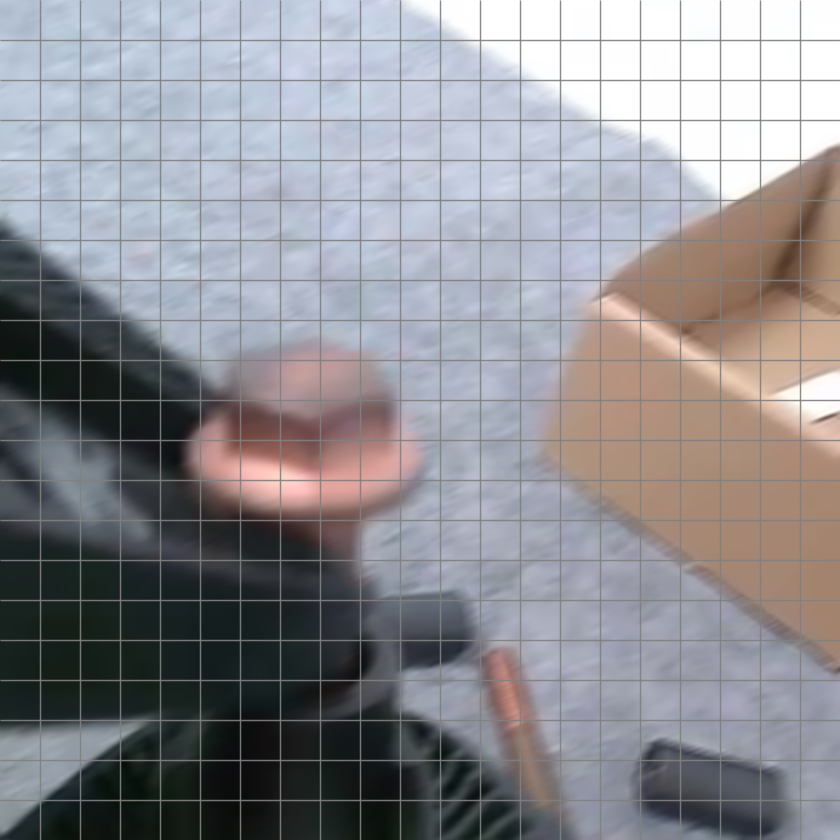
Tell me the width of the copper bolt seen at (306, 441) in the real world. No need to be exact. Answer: About 19mm.
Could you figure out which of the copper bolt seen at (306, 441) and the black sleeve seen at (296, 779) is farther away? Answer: the black sleeve
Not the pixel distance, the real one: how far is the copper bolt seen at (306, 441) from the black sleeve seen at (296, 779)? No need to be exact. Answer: Just about 40mm.
